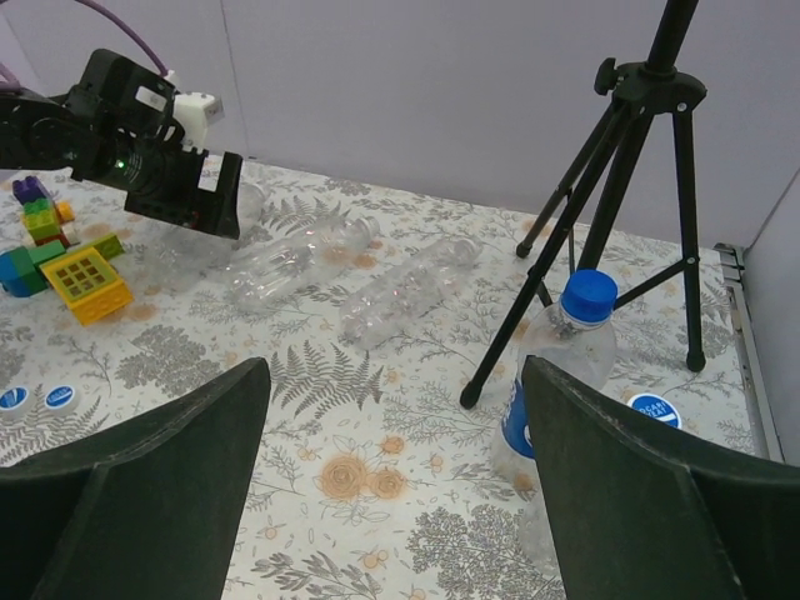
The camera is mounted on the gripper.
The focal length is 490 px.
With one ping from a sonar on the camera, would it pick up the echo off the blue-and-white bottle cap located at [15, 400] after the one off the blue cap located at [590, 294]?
Yes.
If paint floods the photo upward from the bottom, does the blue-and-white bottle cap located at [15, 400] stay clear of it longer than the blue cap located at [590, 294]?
No.
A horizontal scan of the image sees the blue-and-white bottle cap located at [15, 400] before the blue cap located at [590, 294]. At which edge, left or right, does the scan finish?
Right.
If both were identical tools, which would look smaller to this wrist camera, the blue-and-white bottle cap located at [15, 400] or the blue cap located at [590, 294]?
The blue-and-white bottle cap.
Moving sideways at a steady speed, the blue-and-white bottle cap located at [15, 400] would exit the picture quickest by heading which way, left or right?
Left.
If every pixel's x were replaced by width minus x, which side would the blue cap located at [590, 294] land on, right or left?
Left.
